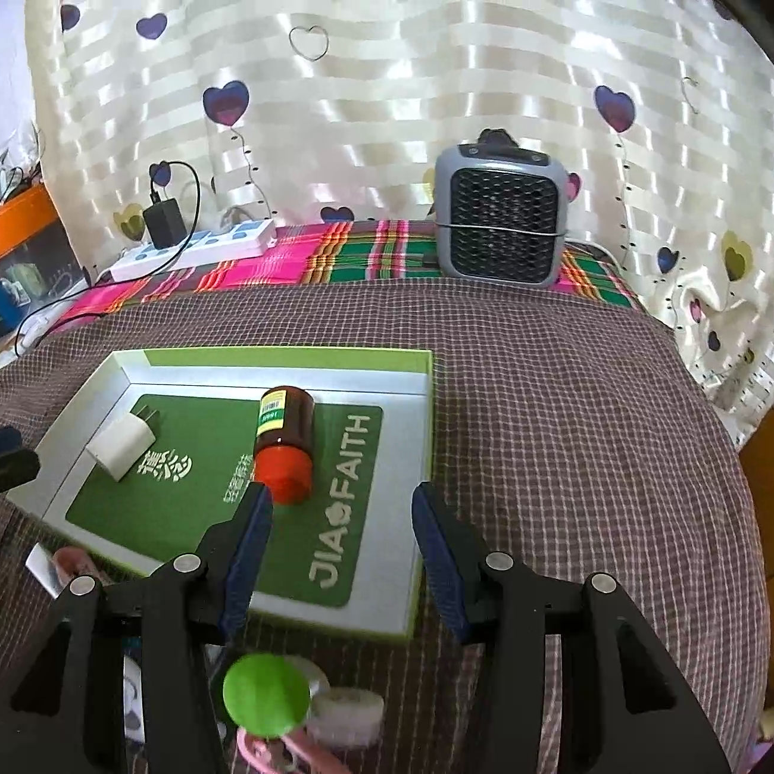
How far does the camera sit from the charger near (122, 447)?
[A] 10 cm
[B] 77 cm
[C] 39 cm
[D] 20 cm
D
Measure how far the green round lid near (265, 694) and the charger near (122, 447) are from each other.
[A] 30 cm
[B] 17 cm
B
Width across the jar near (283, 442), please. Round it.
3 cm.
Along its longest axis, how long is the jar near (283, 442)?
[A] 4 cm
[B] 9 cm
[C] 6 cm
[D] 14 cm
C
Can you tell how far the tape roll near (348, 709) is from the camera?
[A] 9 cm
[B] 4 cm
A
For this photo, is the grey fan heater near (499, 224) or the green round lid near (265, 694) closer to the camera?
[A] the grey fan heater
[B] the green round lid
B
